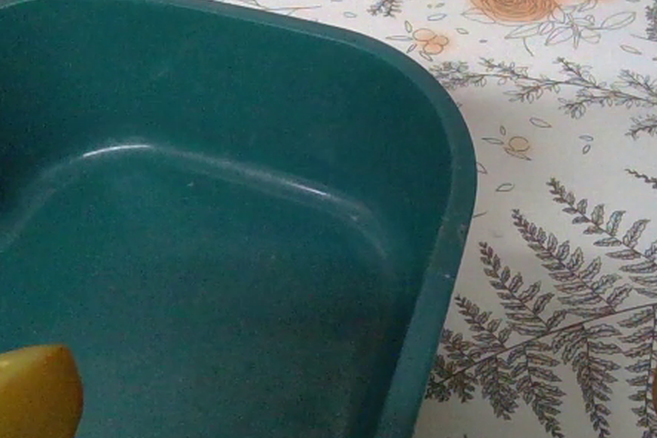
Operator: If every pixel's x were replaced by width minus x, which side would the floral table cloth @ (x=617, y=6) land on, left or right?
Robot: Left.
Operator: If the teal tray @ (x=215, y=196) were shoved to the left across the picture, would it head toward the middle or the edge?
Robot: The edge.
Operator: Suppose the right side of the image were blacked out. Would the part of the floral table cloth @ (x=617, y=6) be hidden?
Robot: Yes.
